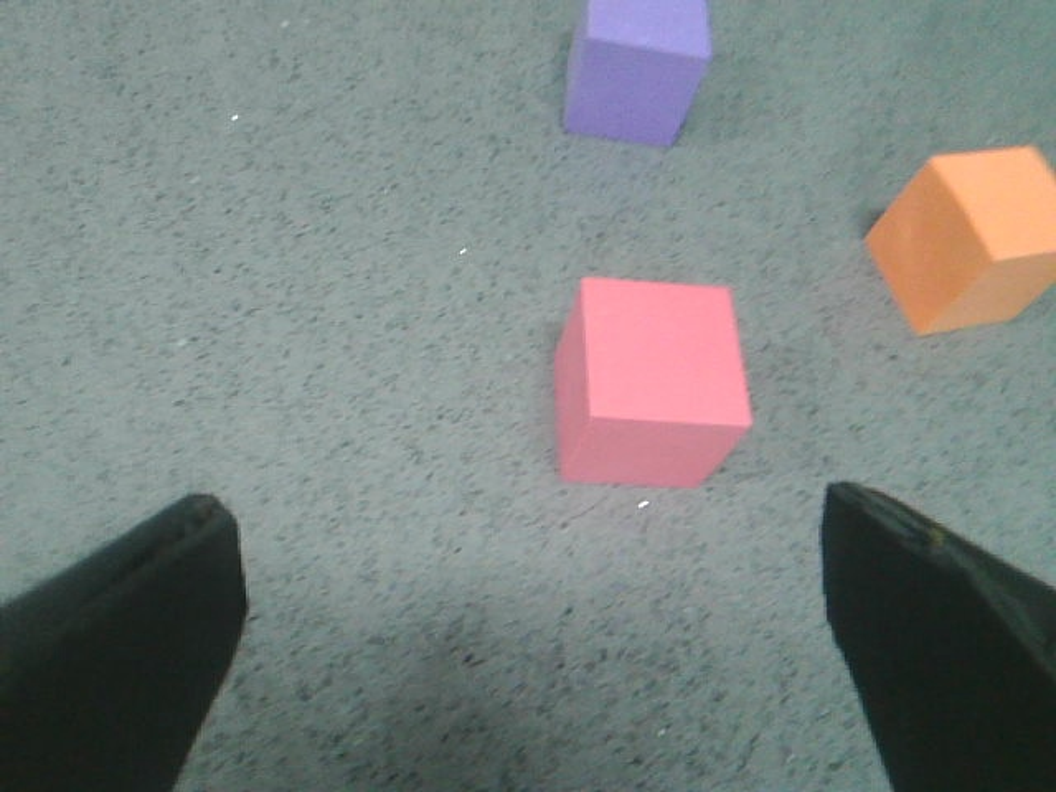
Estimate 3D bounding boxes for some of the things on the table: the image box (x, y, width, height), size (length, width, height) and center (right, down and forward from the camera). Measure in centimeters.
1. pink cube: [554, 277, 198, 210], [6.2, 6.1, 6.1], [4.4, -0.2, 32.4] cm

